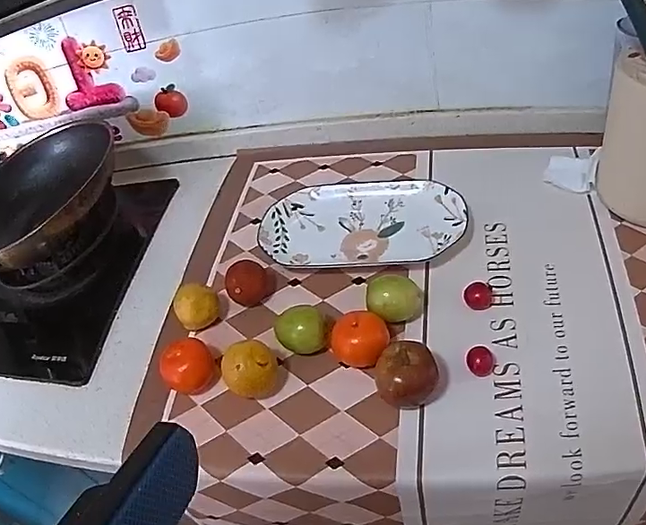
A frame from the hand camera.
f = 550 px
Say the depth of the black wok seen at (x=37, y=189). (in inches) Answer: 34.2
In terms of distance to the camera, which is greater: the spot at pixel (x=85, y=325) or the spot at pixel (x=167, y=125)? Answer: spot at pixel (x=167, y=125)
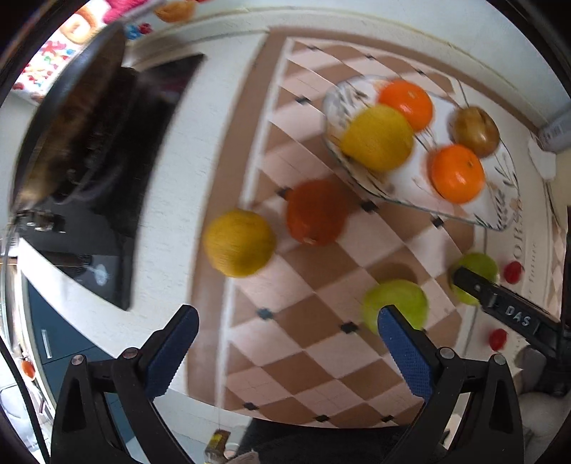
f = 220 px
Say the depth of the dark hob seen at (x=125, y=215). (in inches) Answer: 8.9
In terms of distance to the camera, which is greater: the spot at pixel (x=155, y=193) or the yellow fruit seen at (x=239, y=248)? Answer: spot at pixel (x=155, y=193)
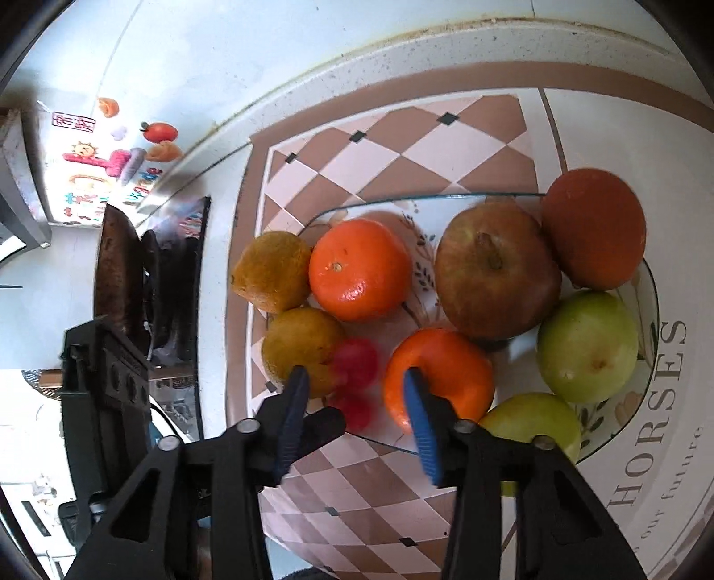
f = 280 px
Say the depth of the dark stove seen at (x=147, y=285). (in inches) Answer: 12.8
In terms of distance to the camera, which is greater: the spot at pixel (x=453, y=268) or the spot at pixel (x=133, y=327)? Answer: spot at pixel (x=133, y=327)
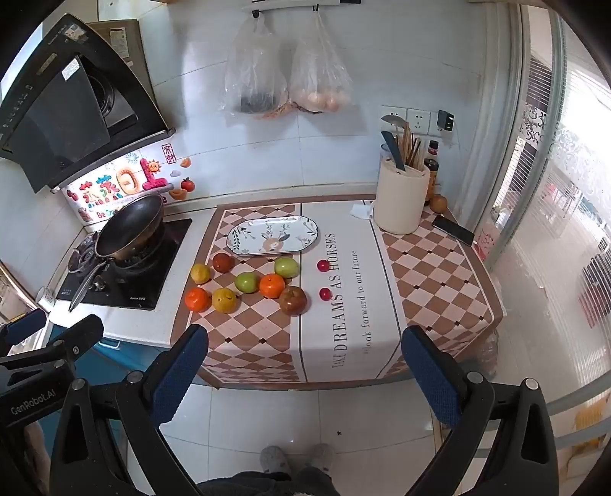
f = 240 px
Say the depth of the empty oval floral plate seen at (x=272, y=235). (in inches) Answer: 28.6
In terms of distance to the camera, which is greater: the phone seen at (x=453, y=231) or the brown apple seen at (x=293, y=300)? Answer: phone
